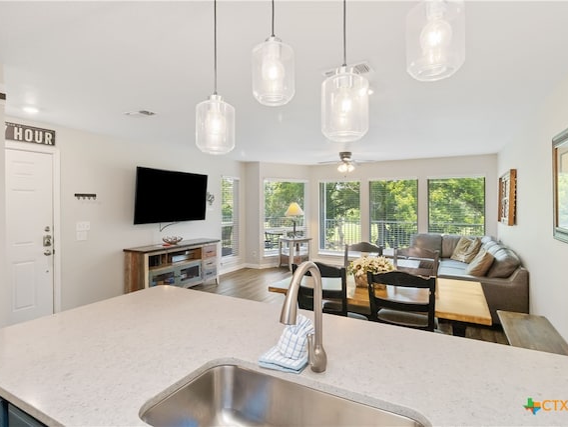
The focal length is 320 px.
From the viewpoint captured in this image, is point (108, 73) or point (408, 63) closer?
point (408, 63)

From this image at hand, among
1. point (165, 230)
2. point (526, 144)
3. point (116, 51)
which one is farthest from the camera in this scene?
point (165, 230)

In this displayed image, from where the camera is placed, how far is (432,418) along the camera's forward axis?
0.80 meters

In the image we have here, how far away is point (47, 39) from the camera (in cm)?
199

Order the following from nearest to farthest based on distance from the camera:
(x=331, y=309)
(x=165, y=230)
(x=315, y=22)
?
(x=315, y=22), (x=331, y=309), (x=165, y=230)

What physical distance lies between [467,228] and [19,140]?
7235 millimetres

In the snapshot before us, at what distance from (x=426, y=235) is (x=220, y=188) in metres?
4.25

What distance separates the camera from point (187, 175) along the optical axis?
18.3 ft

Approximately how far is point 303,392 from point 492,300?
3549 millimetres

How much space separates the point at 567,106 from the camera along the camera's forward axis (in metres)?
2.39

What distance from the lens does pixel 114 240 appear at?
15.4 feet

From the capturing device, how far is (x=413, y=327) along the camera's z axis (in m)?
2.23

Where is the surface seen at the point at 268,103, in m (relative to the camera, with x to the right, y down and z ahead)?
(-0.07, -0.45, 1.33)

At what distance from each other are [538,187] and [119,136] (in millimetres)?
5180

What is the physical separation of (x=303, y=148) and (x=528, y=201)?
3234 mm

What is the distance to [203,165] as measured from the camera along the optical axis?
622cm

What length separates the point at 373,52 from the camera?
6.96 feet

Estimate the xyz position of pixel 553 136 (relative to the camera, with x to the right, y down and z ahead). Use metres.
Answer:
(2.28, -0.65, 2.68)

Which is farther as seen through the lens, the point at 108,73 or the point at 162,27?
the point at 108,73

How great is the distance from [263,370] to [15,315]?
3.93 m

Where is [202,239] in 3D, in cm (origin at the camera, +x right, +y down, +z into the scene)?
(-152, 49, 602)

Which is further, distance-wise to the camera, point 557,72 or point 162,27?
point 557,72

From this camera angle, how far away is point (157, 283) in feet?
15.7
